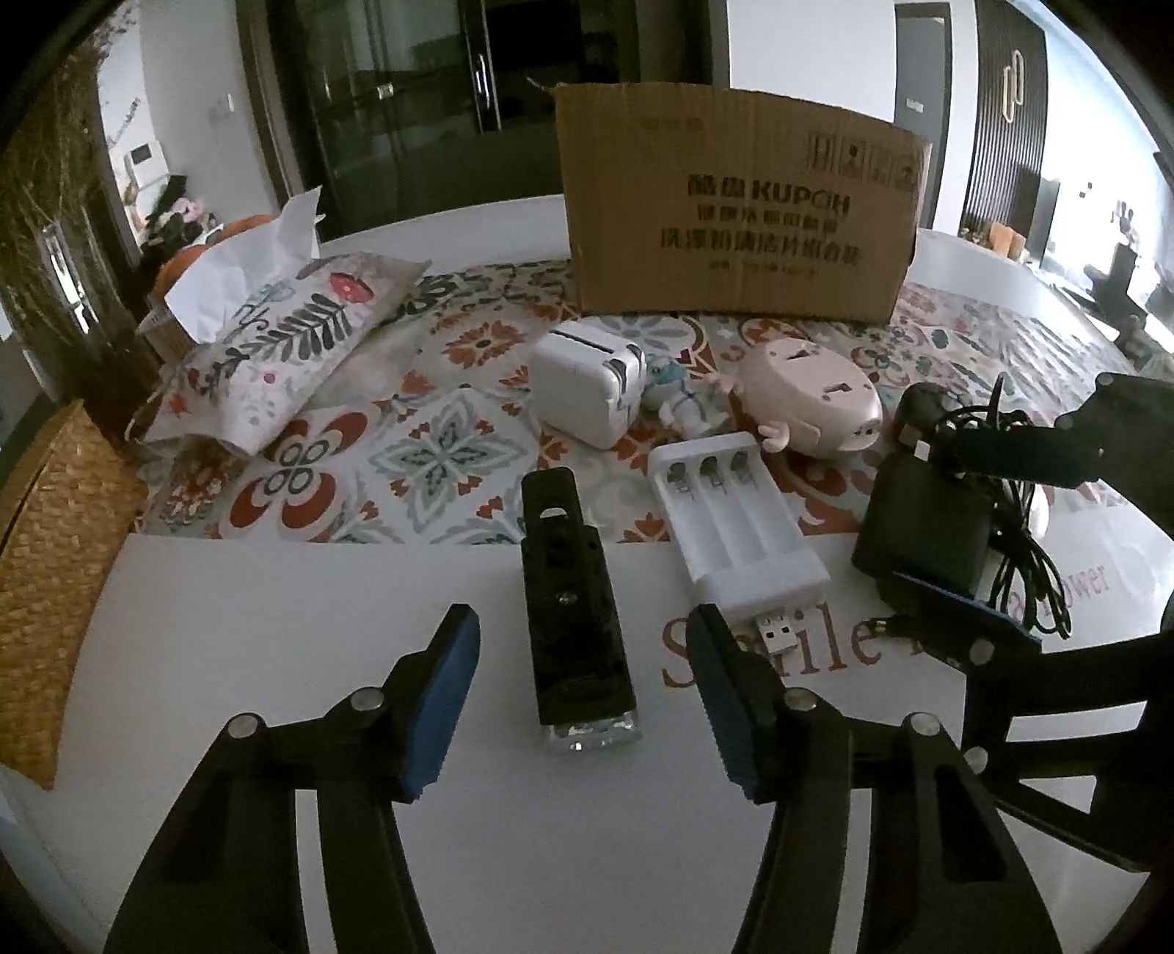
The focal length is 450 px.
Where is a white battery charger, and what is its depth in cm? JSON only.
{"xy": [588, 376], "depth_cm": 16.6}
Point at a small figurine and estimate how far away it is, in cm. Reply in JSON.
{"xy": [690, 405], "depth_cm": 18.7}
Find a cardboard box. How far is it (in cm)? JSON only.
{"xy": [703, 197], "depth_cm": 19.6}
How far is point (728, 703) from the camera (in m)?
0.08
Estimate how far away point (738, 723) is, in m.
0.07
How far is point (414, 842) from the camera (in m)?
0.10
